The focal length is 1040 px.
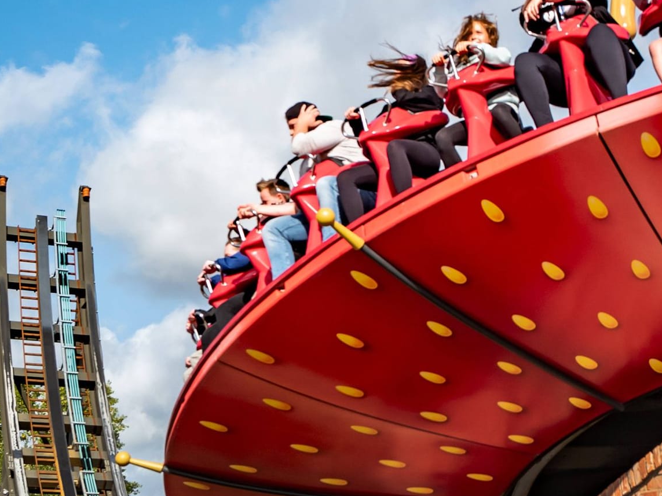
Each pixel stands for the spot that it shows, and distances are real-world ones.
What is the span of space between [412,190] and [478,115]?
0.79 meters

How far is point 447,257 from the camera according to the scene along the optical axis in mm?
4659

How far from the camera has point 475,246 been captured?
4.59m

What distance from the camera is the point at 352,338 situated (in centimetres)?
525

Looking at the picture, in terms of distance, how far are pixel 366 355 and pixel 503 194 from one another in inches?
54.6

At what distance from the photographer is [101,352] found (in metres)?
16.4

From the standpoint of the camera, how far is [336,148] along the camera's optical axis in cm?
627

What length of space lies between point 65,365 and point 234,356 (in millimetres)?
11075

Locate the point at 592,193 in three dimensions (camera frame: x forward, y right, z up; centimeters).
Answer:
(427, 107, 23)

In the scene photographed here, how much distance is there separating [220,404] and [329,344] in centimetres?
107

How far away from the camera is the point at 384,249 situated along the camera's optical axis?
4667 mm

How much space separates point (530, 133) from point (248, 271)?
3.24 m

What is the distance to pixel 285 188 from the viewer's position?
23.7 ft

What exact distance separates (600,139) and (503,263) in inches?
31.5

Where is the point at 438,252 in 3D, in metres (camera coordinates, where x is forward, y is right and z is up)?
(4.64, 0.48, -0.02)

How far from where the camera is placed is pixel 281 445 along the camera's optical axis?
6.40 meters

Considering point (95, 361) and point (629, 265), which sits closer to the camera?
point (629, 265)

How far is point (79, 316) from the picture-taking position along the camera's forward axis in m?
17.0

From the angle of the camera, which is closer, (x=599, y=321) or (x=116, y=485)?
(x=599, y=321)

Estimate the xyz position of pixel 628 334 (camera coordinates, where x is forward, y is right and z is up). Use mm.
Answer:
(4990, 1419, -413)

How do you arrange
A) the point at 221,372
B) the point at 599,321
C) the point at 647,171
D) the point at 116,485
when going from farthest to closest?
the point at 116,485
the point at 221,372
the point at 599,321
the point at 647,171

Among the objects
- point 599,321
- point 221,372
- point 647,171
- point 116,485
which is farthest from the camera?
point 116,485

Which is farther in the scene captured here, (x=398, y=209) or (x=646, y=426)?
(x=646, y=426)
